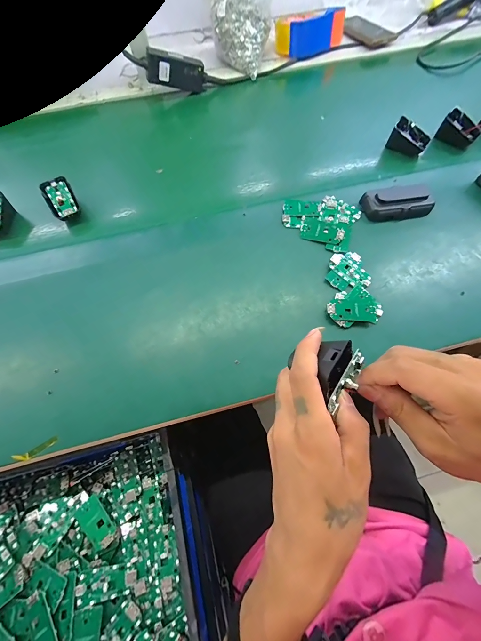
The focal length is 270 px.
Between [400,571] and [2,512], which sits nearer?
[400,571]

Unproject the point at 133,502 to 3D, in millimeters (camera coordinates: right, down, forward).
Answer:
(-147, 250, 375)

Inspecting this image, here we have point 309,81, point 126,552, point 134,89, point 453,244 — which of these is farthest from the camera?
point 309,81

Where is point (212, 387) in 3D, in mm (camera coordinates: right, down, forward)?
(-35, 86, 350)

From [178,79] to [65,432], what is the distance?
2.281ft

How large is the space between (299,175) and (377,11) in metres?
0.502

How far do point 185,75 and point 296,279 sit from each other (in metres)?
0.528

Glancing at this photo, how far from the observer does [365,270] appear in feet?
1.310

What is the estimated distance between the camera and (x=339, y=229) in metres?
0.413

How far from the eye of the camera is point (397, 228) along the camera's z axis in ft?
1.402

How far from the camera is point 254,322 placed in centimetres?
37.2

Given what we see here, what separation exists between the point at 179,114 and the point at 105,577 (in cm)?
83.1

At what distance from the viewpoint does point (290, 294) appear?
1.270 ft

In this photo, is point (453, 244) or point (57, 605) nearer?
point (57, 605)

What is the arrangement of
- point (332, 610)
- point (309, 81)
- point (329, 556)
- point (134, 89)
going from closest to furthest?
point (329, 556), point (332, 610), point (134, 89), point (309, 81)

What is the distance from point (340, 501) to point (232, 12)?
87.9 cm

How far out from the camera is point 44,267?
0.406 meters

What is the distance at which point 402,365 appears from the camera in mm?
185

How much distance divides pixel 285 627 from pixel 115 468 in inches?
11.93

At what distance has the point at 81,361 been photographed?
359 mm

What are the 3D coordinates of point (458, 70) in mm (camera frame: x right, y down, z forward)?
(521, -599, 655)

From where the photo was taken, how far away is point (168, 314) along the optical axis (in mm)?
379

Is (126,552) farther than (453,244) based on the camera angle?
No
